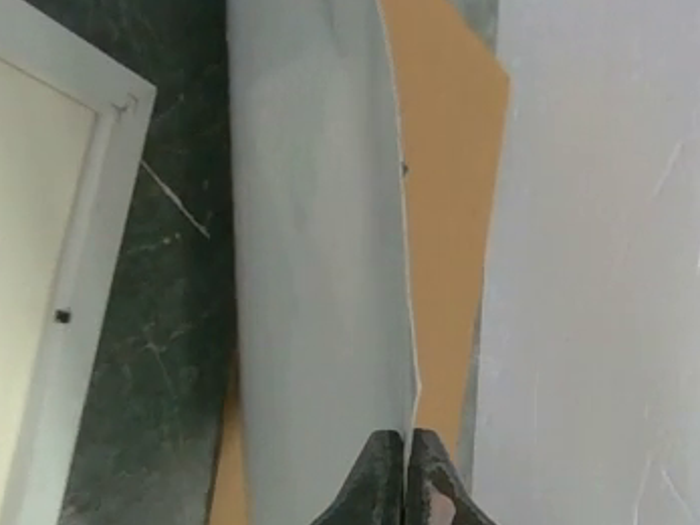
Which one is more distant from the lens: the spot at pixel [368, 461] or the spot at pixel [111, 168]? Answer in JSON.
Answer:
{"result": "spot at pixel [111, 168]"}
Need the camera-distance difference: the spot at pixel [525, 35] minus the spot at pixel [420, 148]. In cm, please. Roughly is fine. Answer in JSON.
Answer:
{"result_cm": 13}
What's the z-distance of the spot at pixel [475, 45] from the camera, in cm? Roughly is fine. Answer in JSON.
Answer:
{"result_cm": 64}
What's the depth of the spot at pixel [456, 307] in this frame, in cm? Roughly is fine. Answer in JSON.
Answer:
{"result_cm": 66}
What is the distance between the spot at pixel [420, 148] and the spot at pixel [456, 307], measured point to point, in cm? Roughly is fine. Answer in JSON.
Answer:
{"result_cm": 14}
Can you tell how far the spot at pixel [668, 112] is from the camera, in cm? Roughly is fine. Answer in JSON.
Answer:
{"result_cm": 66}
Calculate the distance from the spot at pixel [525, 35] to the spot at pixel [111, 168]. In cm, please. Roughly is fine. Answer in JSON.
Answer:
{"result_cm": 48}
